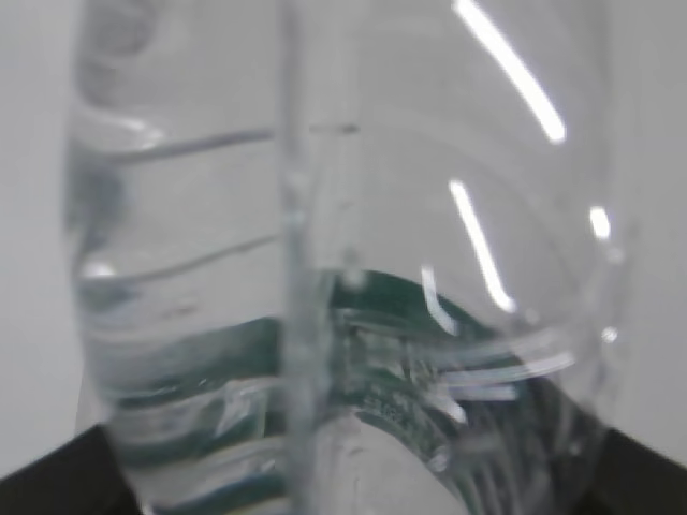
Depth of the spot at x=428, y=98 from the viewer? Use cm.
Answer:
Close to 36.8cm.
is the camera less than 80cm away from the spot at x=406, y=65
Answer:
yes
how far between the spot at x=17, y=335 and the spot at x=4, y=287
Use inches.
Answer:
Straight line: 1.4in.
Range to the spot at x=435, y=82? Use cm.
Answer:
That's 36.8cm.
